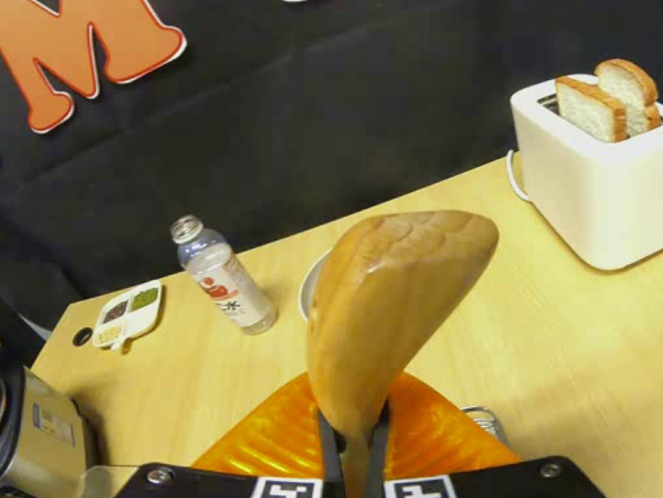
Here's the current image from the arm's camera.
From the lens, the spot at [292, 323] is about 21.0 in away.
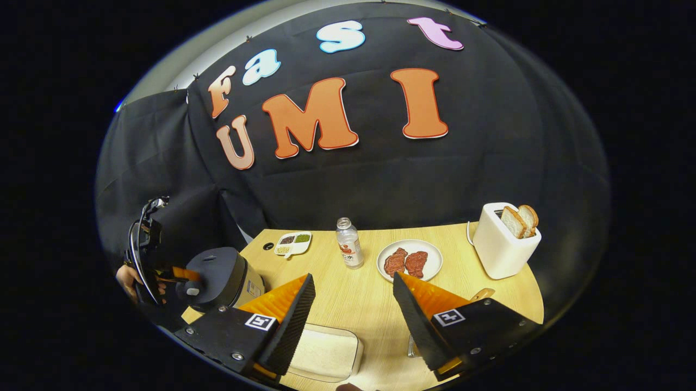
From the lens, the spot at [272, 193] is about 31.4 in away.
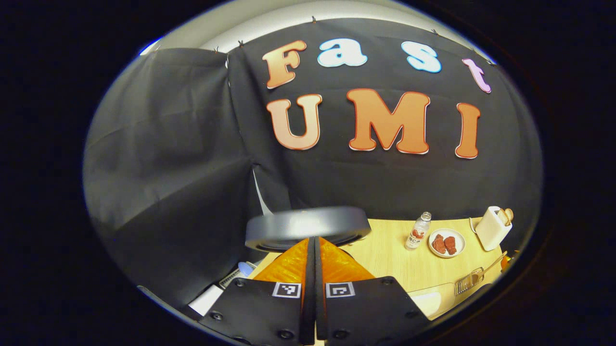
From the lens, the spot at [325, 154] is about 28.8 in away.
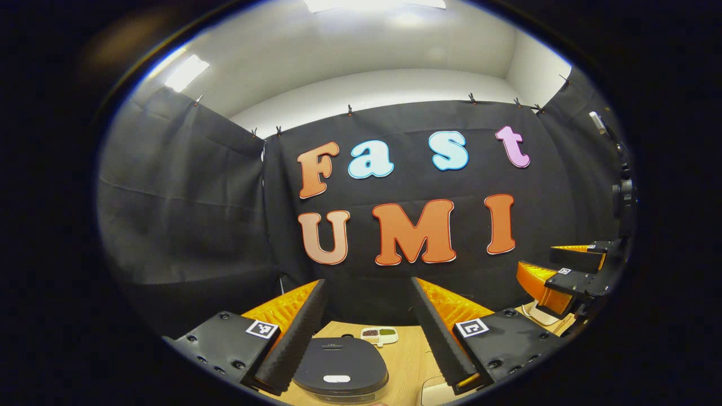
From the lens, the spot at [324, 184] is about 37.7 in away.
